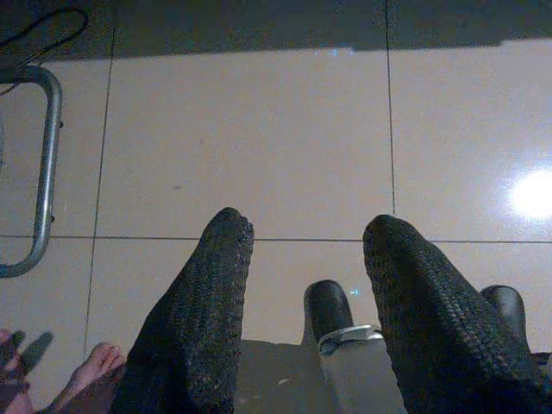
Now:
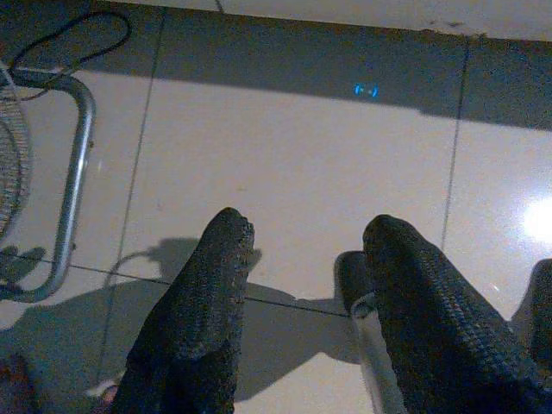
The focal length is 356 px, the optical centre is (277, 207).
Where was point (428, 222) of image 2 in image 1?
[376, 142]
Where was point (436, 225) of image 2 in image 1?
[384, 144]
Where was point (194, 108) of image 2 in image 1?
[152, 78]
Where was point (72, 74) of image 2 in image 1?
[38, 66]
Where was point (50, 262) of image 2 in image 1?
[30, 237]
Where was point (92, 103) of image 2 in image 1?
[59, 88]
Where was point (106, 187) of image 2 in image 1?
[78, 161]
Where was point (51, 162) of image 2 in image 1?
[24, 146]
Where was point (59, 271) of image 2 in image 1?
[39, 244]
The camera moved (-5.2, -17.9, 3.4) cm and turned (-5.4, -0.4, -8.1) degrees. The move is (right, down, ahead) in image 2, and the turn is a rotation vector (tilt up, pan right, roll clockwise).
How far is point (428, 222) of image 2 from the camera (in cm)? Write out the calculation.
Match in image 1: (376, 142)
Lens distortion: small
With the camera's turn undone = (376, 142) rotated by (5.4, 0.4, 8.1) degrees = (391, 122)
Parallax in y = 122 - 222 = -100 px
Pixels from centre = 122 - 207 = -85 px
Depth = (focal length * move down - pixels from centre * move ahead) / parallax = (356 * (-17.9) - (-85) * 3.4) / (-100) = (-6372.4 - (-289)) / (-100) = -6083.4 / (-100) = 60.8 cm
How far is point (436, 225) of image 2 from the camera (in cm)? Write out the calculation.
Match in image 1: (384, 144)
Lens distortion: small
With the camera's turn undone = (384, 144) rotated by (5.4, 0.4, 8.1) degrees = (399, 125)
Parallax in y = 125 - 225 = -100 px
Pixels from centre = 125 - 207 = -82 px
Depth = (focal length * move down - pixels from centre * move ahead) / parallax = (356 * (-17.9) - (-82) * 3.4) / (-100) = (-6372.4 - (-278.8)) / (-100) = -6093.6 / (-100) = 60.9 cm
